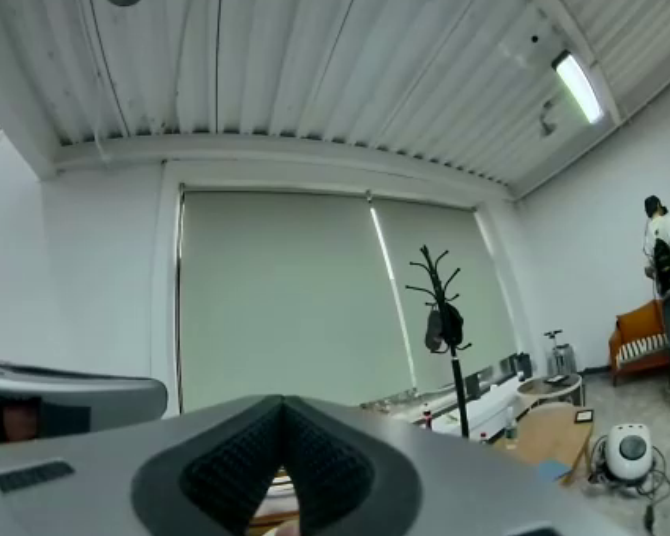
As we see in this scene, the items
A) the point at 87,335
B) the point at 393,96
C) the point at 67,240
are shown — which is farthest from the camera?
the point at 393,96

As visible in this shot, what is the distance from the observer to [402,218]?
7.874ft

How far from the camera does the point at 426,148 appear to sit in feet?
7.675

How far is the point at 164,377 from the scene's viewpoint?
985mm

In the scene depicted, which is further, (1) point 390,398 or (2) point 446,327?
(1) point 390,398

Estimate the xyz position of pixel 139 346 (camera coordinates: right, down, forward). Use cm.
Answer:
(-107.6, 43.5, 100.4)

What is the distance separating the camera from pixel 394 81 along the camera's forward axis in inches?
62.34

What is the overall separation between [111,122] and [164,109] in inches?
18.17

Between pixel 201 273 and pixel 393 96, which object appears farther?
pixel 393 96

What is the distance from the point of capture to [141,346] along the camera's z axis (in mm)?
1007

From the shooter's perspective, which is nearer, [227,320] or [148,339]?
[148,339]

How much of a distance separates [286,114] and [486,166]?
2480 millimetres

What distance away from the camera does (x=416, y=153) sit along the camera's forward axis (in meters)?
2.387

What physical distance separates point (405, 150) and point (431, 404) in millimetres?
2377

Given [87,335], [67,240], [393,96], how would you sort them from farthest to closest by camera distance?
[393,96] > [67,240] > [87,335]

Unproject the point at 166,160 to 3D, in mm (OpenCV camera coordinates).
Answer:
(-1256, -876, 1472)

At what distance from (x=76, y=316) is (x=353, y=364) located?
1887 mm

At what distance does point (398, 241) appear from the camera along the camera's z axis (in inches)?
88.67

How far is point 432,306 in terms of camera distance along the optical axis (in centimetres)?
160.4

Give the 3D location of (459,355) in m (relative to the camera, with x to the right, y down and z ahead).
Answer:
(1.175, 0.778, 2.087)

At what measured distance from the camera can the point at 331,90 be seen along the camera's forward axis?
1574mm

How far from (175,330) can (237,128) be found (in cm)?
160.8

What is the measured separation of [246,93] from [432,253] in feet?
6.969
